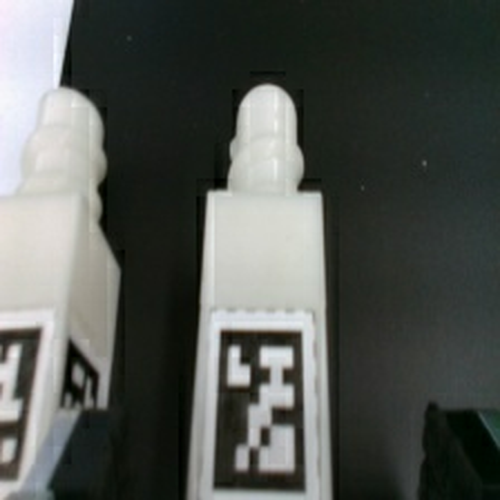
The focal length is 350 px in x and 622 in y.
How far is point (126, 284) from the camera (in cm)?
12.0
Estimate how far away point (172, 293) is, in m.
0.119
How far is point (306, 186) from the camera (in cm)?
12.9
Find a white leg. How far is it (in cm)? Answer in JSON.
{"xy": [268, 291], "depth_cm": 8.4}
